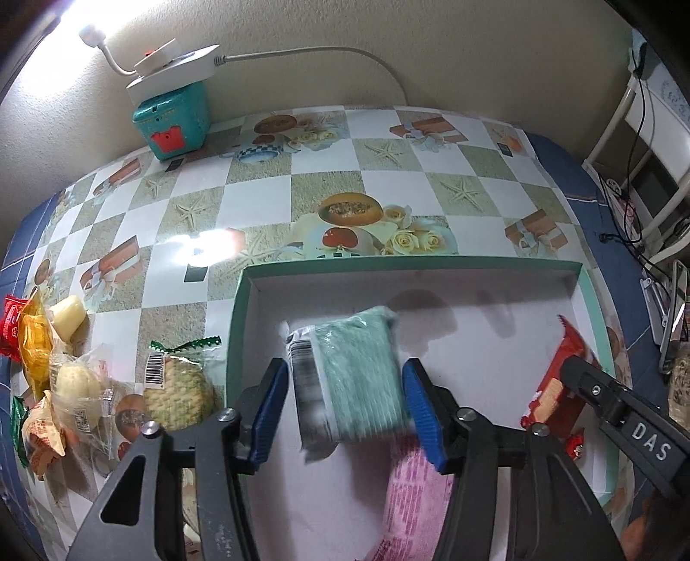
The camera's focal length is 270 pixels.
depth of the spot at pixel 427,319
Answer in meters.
0.172 meters
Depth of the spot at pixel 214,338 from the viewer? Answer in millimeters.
152 millimeters
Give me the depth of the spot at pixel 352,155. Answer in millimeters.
242 millimeters
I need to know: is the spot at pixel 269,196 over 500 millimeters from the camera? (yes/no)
no
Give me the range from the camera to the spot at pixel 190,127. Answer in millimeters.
220 millimeters
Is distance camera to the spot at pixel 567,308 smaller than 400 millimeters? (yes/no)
yes
